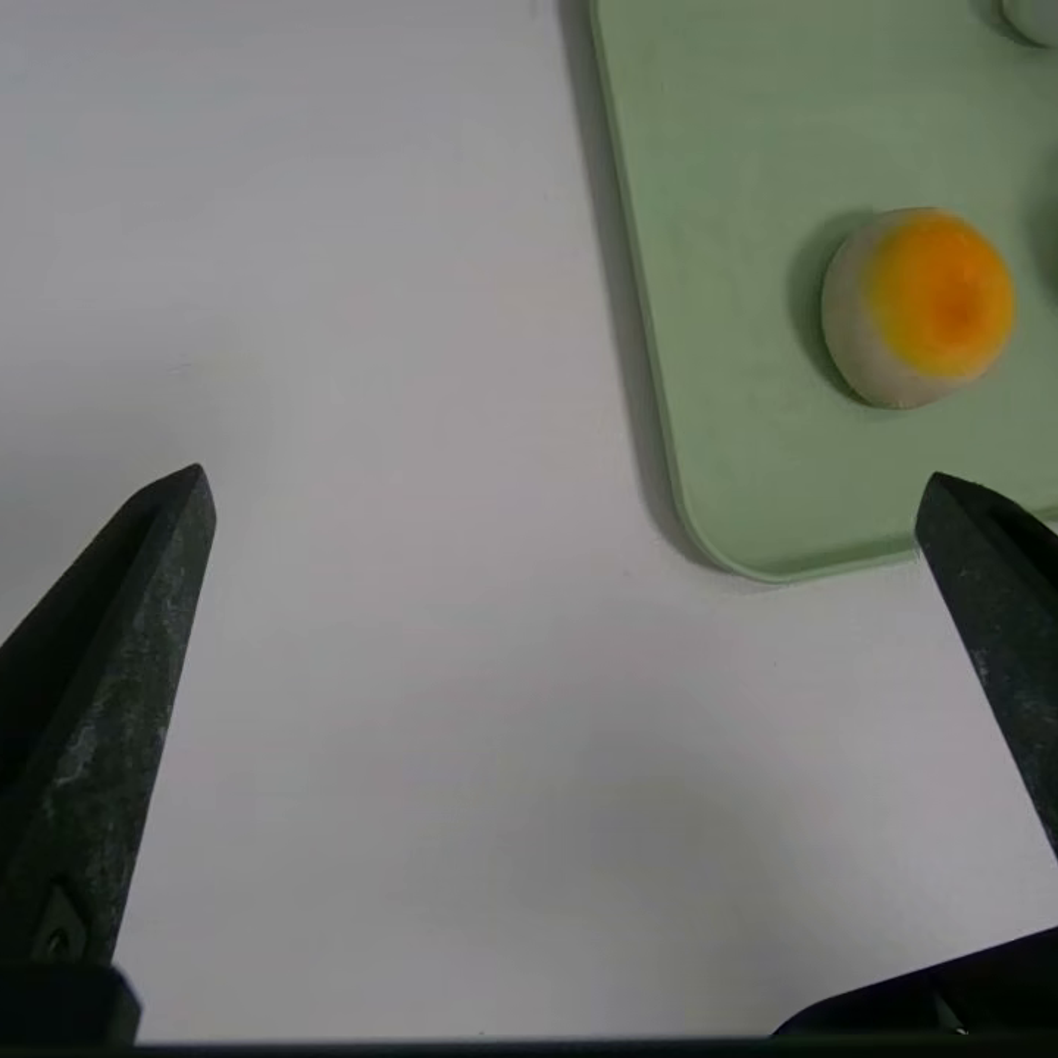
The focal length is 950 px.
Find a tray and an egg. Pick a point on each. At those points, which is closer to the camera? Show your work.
Tray: pixel (807, 115), depth: about 32.9 cm
Egg: pixel (917, 284), depth: about 29.9 cm
Depths: 29.9 < 32.9
Closer to the camera: egg
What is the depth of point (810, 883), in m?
0.316
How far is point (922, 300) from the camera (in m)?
0.299
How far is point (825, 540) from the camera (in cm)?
32.1
